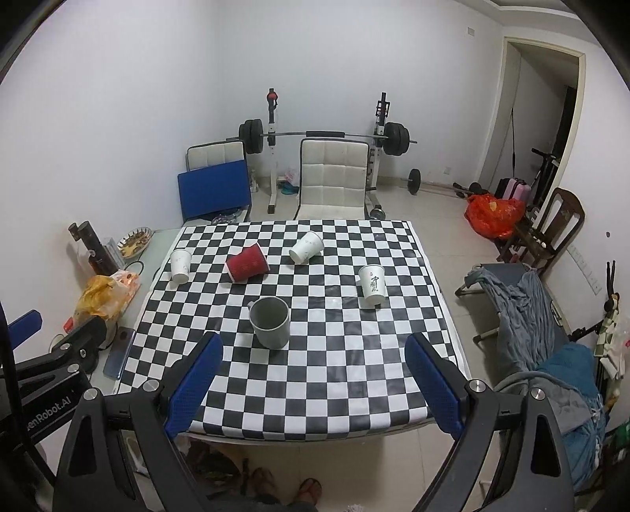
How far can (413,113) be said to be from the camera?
6.564 ft

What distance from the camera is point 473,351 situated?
1209 mm

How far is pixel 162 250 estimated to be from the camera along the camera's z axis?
76.5 cm

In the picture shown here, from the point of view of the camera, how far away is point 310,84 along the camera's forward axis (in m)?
1.807

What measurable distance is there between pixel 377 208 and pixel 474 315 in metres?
1.262

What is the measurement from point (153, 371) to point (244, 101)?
2.352 meters

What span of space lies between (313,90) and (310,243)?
6.497 feet

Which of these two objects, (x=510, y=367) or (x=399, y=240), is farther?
(x=510, y=367)

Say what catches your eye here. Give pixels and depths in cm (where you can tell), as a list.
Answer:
- phone (118, 355): 46.7 cm
- checkered tablecloth (315, 374): 49.2 cm
- white paper cup (306, 246): 69.4 cm
- red ribbed paper cup (247, 262): 63.7 cm
- grey mug (270, 322)

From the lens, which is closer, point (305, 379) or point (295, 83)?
point (305, 379)

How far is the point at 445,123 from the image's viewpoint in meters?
2.045

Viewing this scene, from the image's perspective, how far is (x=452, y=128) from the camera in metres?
2.075

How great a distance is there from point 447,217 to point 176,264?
2.464 m

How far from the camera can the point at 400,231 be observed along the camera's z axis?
840mm

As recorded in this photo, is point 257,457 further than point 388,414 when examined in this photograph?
Yes

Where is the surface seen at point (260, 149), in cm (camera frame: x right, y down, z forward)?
(-47.1, -104.6, 194.7)

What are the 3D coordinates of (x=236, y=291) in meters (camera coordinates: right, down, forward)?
(-0.213, 0.066, 0.647)

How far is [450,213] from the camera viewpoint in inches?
89.81
